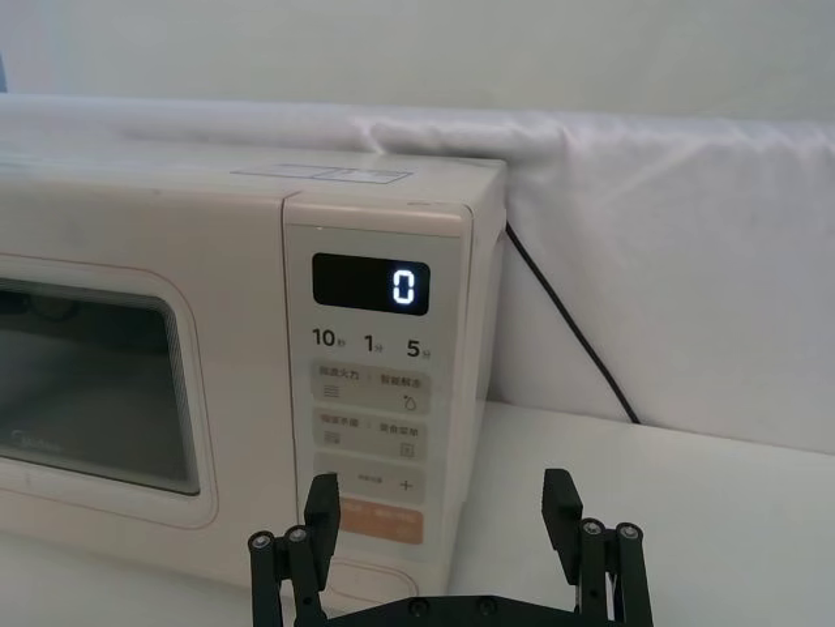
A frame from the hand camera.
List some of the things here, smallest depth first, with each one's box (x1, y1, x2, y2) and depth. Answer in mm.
1. white microwave oven: [0, 137, 505, 610]; 253 mm
2. white cloth: [0, 97, 835, 452]; 454 mm
3. white cloth: [0, 0, 835, 121]; 483 mm

